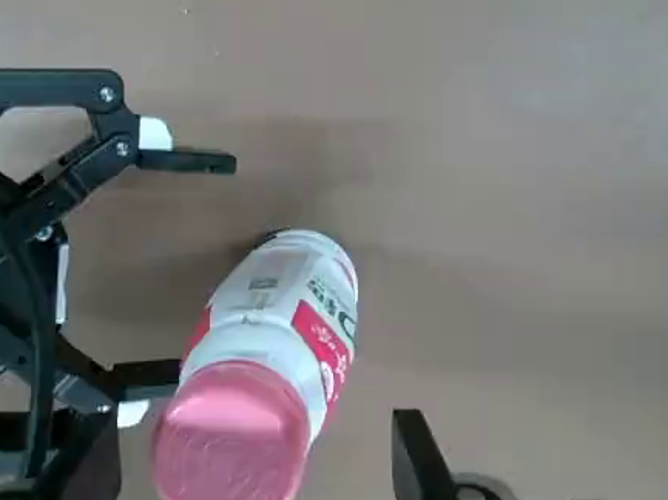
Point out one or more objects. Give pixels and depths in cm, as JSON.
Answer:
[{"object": "pink cap", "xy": [227, 448], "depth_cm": 14.7}]

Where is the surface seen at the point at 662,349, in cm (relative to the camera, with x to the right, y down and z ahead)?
(18.1, 5.4, 34.4)

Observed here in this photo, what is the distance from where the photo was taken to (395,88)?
326 mm

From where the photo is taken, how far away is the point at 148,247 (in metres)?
0.346

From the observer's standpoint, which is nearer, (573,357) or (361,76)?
(361,76)

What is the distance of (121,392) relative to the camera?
0.223 meters

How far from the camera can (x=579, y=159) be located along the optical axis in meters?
0.329

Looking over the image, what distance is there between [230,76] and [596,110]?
19.9 cm

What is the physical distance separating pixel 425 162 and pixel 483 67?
60 mm

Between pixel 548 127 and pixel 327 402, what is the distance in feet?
0.703

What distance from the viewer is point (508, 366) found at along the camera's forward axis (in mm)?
349

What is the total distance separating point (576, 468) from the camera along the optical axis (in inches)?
14.08

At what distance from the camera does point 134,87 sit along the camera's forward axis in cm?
33.1

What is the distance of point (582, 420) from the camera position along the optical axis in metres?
0.353

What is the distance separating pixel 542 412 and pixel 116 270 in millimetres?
260

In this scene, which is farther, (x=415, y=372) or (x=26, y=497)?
(x=415, y=372)

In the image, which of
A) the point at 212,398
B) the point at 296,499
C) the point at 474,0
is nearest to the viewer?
the point at 212,398

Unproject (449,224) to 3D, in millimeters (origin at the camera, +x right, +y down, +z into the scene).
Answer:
(64, -15, 337)
